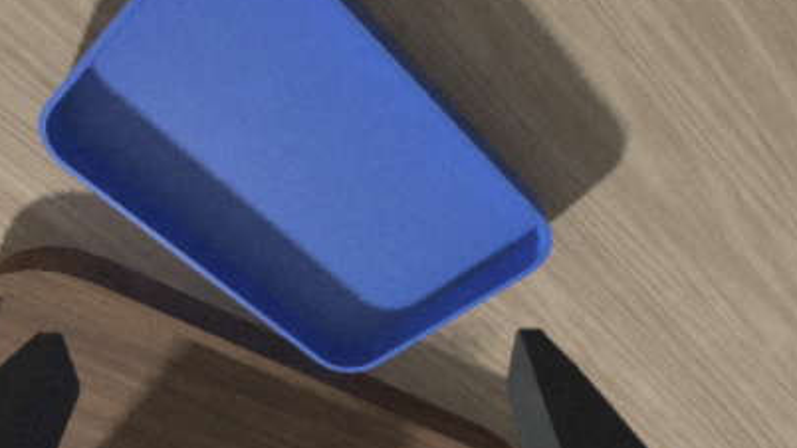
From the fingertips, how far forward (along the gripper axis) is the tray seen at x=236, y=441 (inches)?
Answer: The tray seen at x=236, y=441: 3.0 inches.
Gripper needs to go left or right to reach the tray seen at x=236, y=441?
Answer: Looks like left.
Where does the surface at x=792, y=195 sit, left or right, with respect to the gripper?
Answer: Easy: right.
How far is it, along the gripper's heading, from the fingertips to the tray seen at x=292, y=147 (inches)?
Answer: It's 2.9 inches.
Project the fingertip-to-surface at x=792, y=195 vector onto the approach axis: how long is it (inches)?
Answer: Looks like 2.6 inches.
